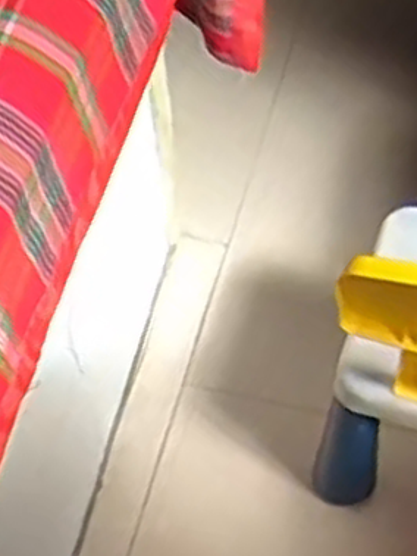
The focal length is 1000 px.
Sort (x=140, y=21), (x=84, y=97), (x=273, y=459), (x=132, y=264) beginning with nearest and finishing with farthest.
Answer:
(x=84, y=97)
(x=140, y=21)
(x=273, y=459)
(x=132, y=264)

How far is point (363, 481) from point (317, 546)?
107mm

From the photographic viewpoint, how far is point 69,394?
3.596ft

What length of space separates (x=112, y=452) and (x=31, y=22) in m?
0.532

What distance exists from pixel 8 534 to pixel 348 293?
46.0cm

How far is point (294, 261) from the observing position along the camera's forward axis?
1.268 meters

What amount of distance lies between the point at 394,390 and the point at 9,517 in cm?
41.6

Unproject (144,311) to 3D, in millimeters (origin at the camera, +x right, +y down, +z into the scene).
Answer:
(-76, 40, 1210)

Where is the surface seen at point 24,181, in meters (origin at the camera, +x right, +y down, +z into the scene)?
(-0.120, -0.062, 0.662)

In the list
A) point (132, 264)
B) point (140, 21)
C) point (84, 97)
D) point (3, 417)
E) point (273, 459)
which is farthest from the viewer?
point (132, 264)

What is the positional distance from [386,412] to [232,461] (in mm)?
267

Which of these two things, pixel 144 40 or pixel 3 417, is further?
pixel 144 40

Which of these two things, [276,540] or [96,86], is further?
[276,540]

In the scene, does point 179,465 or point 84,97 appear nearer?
point 84,97

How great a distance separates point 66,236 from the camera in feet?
2.385

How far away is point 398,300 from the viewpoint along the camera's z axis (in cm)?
78.1

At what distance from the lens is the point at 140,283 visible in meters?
1.242

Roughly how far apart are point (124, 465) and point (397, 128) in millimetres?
502

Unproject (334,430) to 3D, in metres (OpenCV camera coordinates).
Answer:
(0.121, 0.146, 0.958)

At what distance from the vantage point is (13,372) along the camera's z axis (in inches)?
25.89

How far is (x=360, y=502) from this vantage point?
41.88 inches

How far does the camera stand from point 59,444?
42.21 inches

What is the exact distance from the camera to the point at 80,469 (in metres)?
1.077
